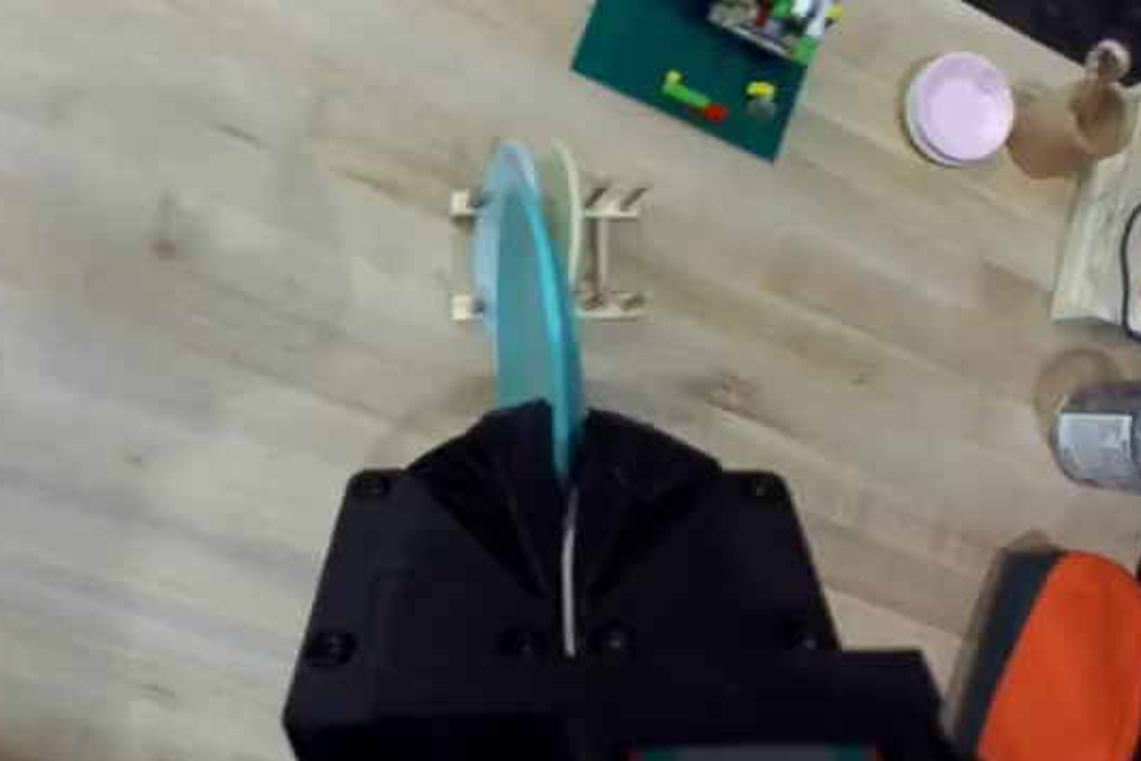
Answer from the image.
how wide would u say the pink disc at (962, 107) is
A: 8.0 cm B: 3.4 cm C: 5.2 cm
A
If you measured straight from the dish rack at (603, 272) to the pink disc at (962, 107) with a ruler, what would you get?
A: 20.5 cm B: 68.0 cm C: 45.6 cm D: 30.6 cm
D
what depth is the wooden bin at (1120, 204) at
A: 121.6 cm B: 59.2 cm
B
